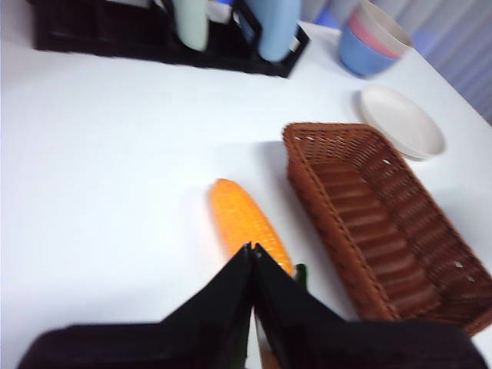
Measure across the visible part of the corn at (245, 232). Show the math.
Physical span ~ 5.2 cm
Edge pixels: (222, 246), (267, 220)
Span in the image = sqrt((267 - 222)**2 + (246 - 220)**2) = 52 px
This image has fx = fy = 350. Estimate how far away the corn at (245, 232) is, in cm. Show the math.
Distance = focal length * physical span / span in the image = 350 * 5.2 / 52 = 35.0 cm
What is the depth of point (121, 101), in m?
0.436
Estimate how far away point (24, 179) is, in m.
0.324
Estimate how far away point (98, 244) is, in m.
0.316
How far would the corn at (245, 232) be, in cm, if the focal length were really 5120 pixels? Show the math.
Distance = focal length * physical span / span in the image = 5120 * 5.2 / 52 = 512.0 cm
